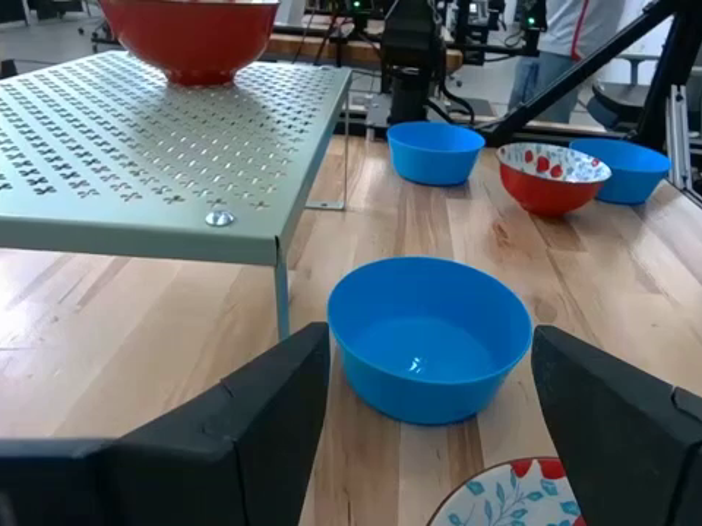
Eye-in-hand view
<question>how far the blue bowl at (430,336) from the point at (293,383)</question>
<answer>257 millimeters</answer>
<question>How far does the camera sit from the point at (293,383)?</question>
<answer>78 millimeters</answer>
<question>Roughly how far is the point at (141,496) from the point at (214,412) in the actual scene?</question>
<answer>26 millimeters</answer>
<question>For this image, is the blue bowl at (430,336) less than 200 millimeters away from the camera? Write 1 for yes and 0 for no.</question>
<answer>0</answer>
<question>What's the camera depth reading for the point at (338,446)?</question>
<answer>262 millimeters</answer>
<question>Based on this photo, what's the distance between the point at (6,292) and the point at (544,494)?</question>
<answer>388 millimeters</answer>
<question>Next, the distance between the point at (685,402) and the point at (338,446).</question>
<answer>220 millimeters</answer>
